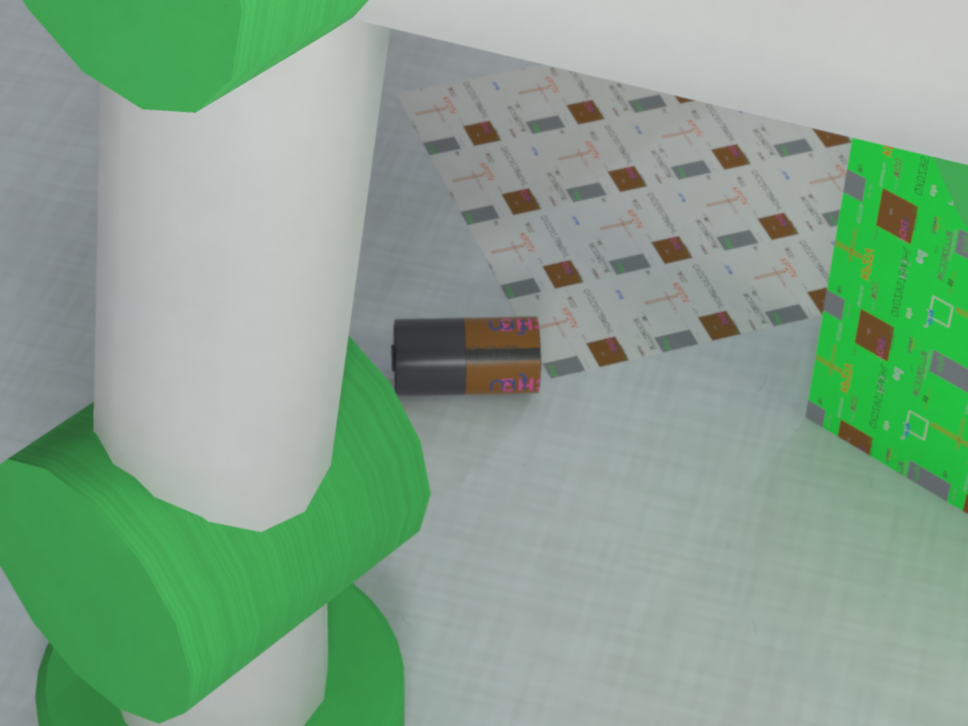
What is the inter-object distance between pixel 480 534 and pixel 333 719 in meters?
0.14

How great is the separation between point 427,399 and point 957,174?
37.9 cm

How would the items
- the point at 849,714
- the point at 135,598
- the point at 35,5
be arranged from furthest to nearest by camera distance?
the point at 849,714, the point at 135,598, the point at 35,5

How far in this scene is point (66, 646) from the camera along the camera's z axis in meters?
0.84

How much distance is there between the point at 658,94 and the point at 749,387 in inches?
8.11

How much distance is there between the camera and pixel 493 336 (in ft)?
3.40

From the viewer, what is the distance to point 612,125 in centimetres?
119.2

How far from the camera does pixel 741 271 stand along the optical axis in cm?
111.8

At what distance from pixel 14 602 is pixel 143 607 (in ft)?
0.66

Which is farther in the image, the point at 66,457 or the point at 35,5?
the point at 66,457

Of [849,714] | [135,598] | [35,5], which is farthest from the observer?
[849,714]

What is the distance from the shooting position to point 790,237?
1.14 meters

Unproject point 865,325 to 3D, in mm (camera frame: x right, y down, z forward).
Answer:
(153, -15, 996)

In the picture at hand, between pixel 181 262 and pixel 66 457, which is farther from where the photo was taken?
pixel 66 457

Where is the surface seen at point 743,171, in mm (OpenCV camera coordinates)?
(123, -91, 1170)

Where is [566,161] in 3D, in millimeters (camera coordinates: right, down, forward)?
(39, -95, 1171)

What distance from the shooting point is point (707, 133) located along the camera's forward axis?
1.19m

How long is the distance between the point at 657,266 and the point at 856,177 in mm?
178

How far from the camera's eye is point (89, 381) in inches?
41.56

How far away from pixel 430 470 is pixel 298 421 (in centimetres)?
26.9

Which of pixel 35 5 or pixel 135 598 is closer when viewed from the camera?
pixel 35 5

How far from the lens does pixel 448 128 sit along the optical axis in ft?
3.89

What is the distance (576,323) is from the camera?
109.0 centimetres
